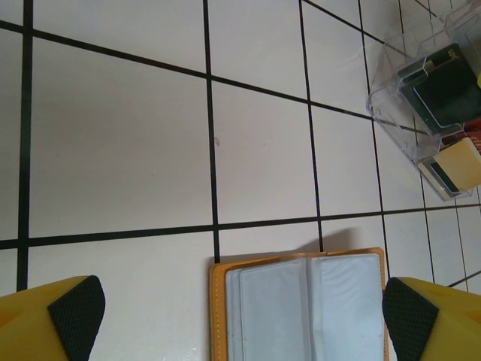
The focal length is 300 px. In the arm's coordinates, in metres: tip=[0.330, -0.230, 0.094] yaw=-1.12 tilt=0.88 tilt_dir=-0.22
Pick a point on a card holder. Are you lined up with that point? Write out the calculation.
Card holder: pixel (301, 308)
Spot straight below the gripper: (147, 268)
Gap right in the image ≈ 0.106 m
Gap up in the image ≈ -0.033 m
Image right, in the arm's axes = (cos(yaw), sin(yaw)) = (cos(-1.12), sin(-1.12)) = (0.436, -0.900)
Image up, in the arm's axes = (-sin(yaw), cos(yaw)) = (0.900, 0.436)
Move = gap right × image right + gap up × image up = 0.106 × (0.436, -0.900) + (-0.033) × (0.900, 0.436) = (0.017, -0.110) m
Target = tip + move = (0.330, -0.230) + (0.017, -0.110) = (0.347, -0.340) m
Length of the move = √(0.017² + (-0.110)²) = 0.111 m
Lined up (within 0.02 m)? 0.111 ≥ 0.02, so no
